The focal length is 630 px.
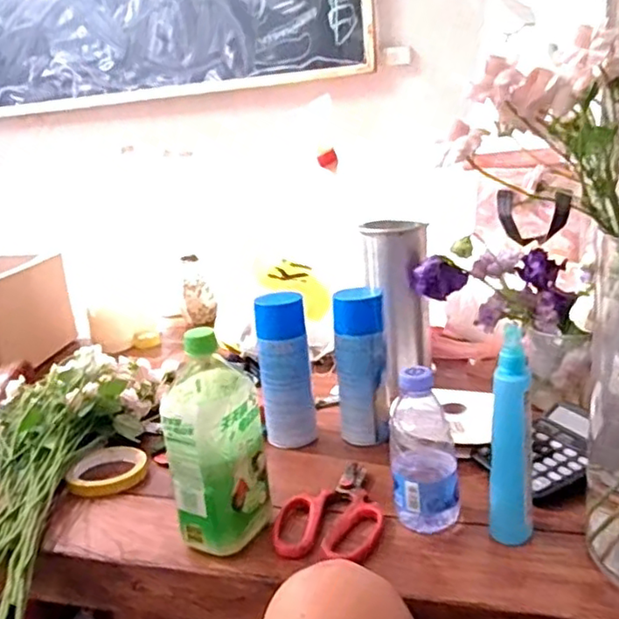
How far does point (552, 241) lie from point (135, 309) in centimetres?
148.7

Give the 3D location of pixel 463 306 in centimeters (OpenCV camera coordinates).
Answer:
(26.3, -0.5, 107.4)

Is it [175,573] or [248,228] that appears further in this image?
[248,228]

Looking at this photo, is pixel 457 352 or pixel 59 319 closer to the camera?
pixel 457 352

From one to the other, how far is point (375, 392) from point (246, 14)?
1335 millimetres

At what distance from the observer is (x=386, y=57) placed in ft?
5.580

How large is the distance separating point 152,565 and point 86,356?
1.230ft

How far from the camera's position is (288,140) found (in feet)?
6.143

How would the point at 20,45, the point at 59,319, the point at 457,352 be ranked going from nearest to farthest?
the point at 457,352
the point at 59,319
the point at 20,45

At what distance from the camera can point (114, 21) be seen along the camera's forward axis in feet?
6.067

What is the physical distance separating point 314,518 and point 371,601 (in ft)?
0.620

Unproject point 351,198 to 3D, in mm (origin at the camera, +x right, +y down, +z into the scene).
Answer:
(123, -331, 1873)

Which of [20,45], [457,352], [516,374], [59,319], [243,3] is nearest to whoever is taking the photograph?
[516,374]

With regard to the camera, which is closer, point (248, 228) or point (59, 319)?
point (59, 319)

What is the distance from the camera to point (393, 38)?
1.684 m

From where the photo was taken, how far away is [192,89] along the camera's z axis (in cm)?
180.9

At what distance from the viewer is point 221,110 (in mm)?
1885

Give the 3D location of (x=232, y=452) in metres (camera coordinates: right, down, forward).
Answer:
(-0.073, 0.135, 0.594)

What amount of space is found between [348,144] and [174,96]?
53.1 centimetres

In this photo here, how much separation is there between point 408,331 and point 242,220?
1.196m

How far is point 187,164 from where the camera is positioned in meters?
1.991

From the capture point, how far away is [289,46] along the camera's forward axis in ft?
5.700

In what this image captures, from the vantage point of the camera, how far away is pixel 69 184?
207.2cm
